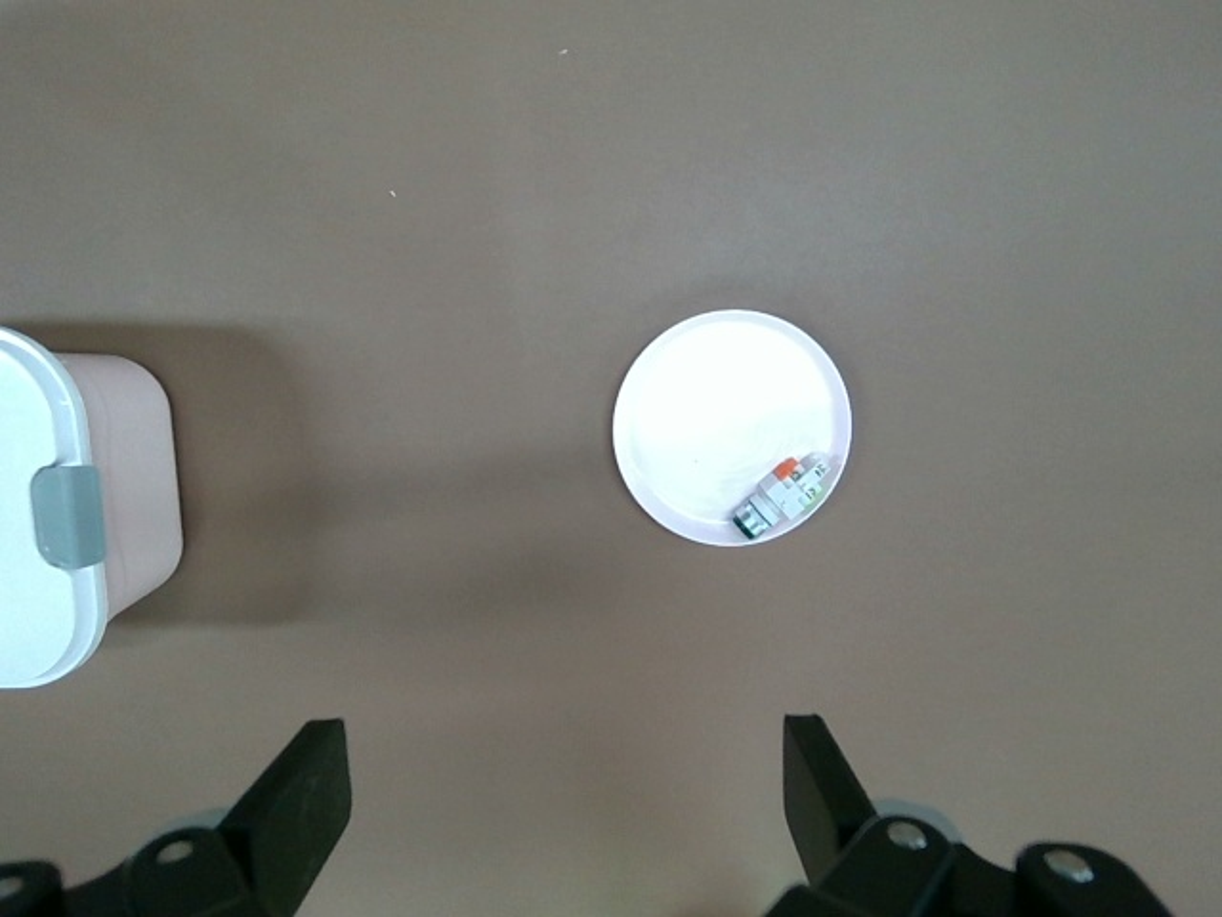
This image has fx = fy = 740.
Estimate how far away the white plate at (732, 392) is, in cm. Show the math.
True size ≈ 18.3 cm
Opposite edges: (613, 427), (850, 427)
Size in the image = 850 − 613 = 237 px
Distance from the camera = focal length × true size ÷ size in the image = 740 × 18.3 ÷ 237 = 57.1 cm
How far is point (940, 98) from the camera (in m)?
0.541
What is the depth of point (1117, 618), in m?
0.603
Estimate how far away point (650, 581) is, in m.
0.612
